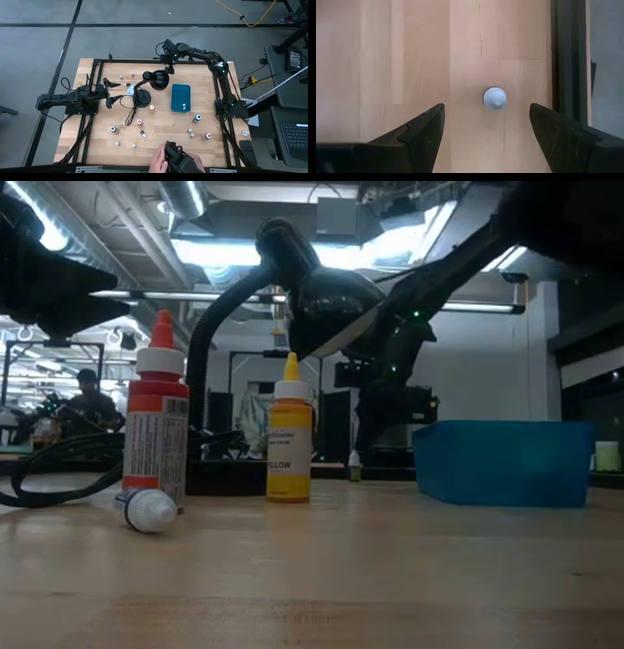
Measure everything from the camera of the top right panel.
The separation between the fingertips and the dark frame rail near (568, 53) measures 95 mm.
